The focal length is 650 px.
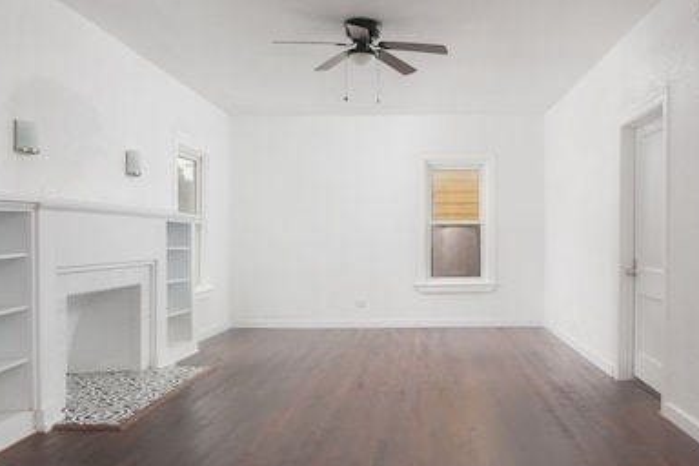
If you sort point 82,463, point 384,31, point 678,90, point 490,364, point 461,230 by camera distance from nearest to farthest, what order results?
point 82,463
point 678,90
point 384,31
point 490,364
point 461,230

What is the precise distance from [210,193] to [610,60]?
4.54 meters

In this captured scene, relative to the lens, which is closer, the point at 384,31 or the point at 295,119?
the point at 384,31

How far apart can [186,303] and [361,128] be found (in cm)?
346

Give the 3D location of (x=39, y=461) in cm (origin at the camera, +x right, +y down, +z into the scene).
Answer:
(-162, 119, 333)

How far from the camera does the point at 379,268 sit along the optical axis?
8.53 metres

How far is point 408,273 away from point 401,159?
150 centimetres

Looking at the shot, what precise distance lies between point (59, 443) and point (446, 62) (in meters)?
4.40

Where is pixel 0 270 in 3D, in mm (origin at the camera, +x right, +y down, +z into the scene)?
(-2053, 219, 3713)

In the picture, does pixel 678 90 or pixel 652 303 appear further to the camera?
pixel 652 303

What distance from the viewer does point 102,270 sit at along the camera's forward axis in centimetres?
458

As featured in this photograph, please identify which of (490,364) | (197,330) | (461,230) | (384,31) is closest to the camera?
(384,31)

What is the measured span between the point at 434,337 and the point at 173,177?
3.48 m

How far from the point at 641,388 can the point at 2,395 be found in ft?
14.7

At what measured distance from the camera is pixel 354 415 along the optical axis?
169 inches

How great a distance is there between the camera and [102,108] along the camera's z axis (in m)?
4.95

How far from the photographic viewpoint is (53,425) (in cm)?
390

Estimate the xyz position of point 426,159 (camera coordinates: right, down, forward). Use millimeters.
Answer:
(1003, -973, 8565)

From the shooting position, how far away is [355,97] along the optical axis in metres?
7.40

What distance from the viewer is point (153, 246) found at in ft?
17.8

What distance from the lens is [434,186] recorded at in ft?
28.7

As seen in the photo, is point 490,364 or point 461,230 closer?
point 490,364

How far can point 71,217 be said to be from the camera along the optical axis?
163 inches
